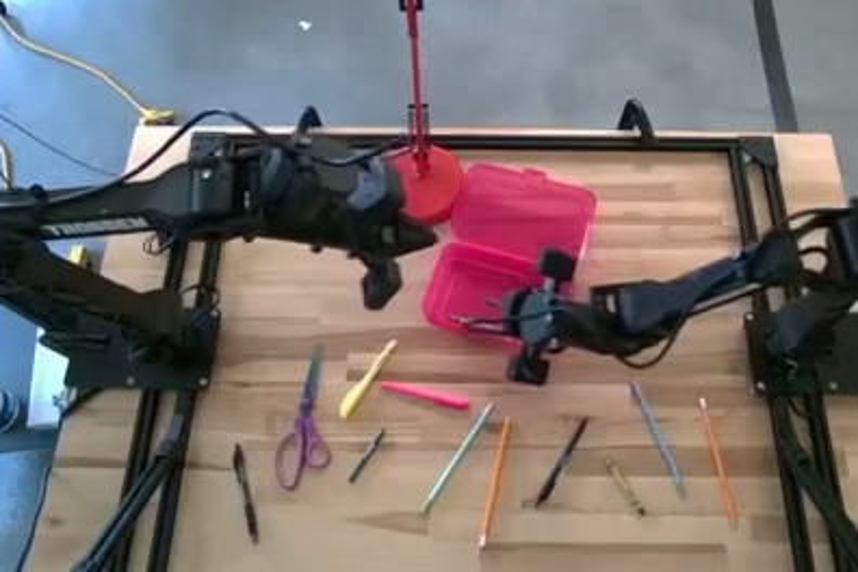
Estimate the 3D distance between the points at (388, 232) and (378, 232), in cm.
1.1
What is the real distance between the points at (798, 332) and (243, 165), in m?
0.711
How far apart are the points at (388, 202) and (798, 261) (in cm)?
41.1
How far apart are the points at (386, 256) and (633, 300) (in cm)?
30.4
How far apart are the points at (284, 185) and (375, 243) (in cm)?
13.8
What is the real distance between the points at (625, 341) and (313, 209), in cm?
39.4
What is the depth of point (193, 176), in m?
0.647
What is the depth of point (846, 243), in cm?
69.2
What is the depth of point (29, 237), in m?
0.642
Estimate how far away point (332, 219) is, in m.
0.693
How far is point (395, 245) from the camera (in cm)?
73.1
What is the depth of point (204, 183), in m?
0.642
